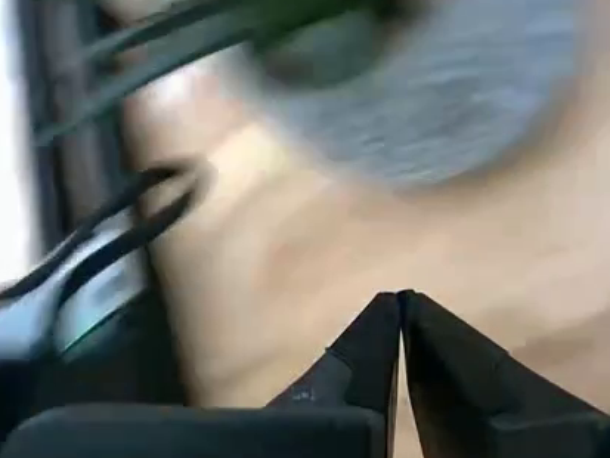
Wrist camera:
Compute the norm of the vector from the spot at pixel x=315, y=170 to the spot at pixel x=377, y=362. [inches]
5.1
Is the spot at pixel x=377, y=362 or the spot at pixel x=467, y=114 the nearer one?
spot at pixel x=377, y=362
Is the spot at pixel x=511, y=321 located more distant from the camera compared to the spot at pixel x=315, y=170?
no
need distance the spot at pixel x=415, y=24 to the spot at pixel x=585, y=120
[inches]
2.9
The spot at pixel x=585, y=120 is how far from the camera, in inches?
5.3
What's the straight distance from the spot at pixel x=554, y=74 over to the spot at pixel x=511, y=321, in inches?
3.0
Give me the range from the camera to the spot at pixel x=415, y=24. [inches]
6.9
If I'm looking through this camera, how far away is the spot at pixel x=554, y=74, in inches?
5.6
